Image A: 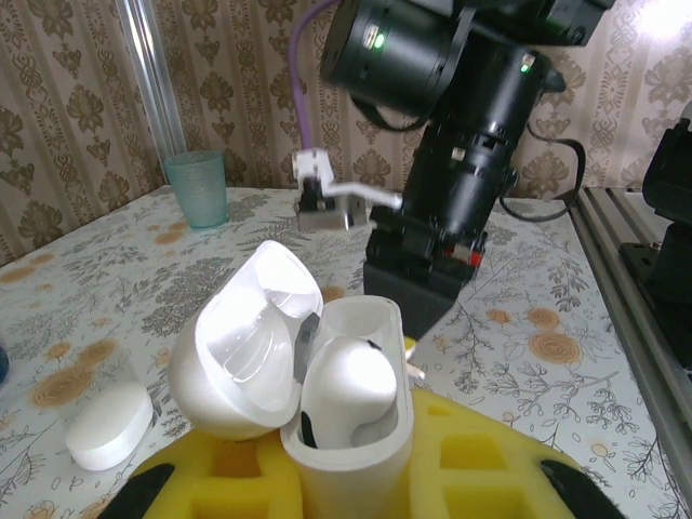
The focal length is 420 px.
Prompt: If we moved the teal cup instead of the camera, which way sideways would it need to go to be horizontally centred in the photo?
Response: right

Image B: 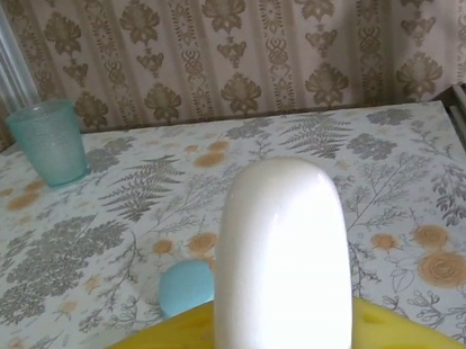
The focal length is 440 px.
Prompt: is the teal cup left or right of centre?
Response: left

